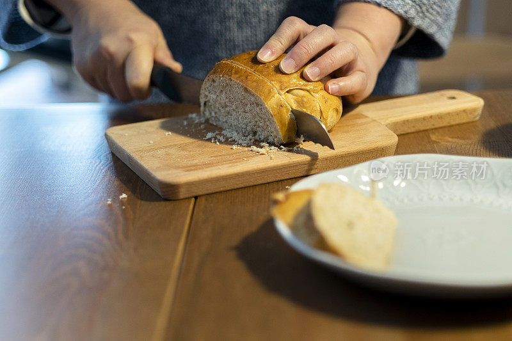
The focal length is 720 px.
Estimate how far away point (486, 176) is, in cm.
48.6
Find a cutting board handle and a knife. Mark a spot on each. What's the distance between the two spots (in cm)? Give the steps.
Cutting board handle: pixel (424, 110), depth ≈ 65.5 cm
Knife: pixel (193, 89), depth ≈ 68.4 cm
Offset in the image plane ≈ 21.3 cm
Depth offset = 68.4 - 65.5 = 2.9 cm
Distance = √(offset in the image plane² + depth offset²) = √(21.3² + 2.9²) = 21.5 cm
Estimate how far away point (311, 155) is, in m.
0.566
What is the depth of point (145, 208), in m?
0.516
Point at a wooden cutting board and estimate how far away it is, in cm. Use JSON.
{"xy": [231, 167], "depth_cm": 54.3}
